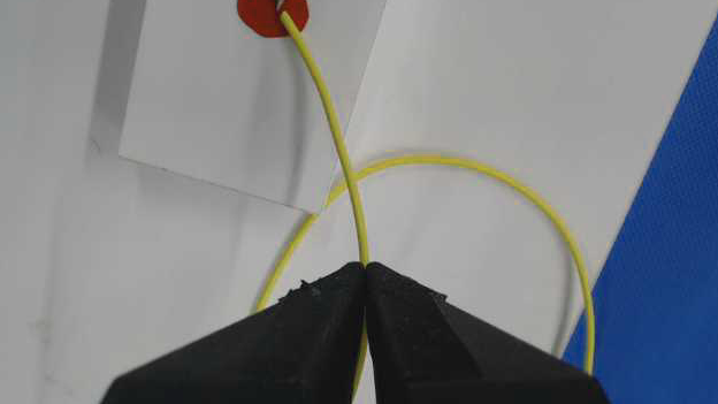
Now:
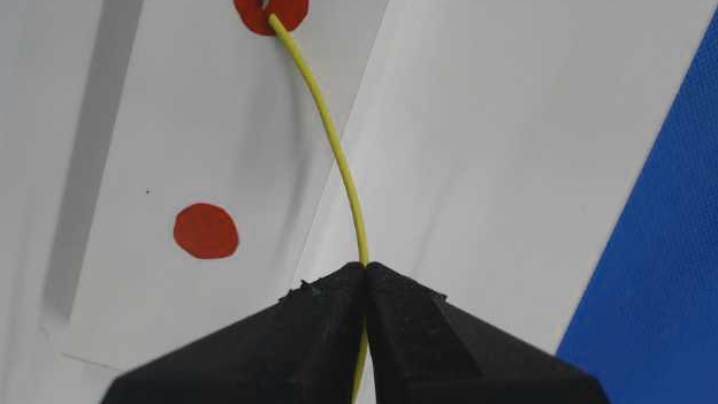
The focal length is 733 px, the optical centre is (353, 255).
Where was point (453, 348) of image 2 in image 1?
on the gripper
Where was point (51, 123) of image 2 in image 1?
out of view
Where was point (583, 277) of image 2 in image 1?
[678, 81]
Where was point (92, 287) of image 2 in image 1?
[150, 73]
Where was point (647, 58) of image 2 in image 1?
out of view
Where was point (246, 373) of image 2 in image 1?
on the gripper
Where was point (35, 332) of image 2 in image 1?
[85, 147]
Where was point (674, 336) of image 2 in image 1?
out of view
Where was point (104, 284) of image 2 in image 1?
[162, 70]
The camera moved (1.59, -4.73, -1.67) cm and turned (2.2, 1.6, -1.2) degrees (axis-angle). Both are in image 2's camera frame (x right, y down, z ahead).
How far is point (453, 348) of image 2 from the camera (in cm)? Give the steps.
Match in image 1: it moves with the camera, so can't triangulate
Depth by eye: about 9.5 cm
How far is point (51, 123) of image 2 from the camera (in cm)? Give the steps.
Match in image 1: out of view, so can't triangulate
Depth by eye: about 20.0 cm
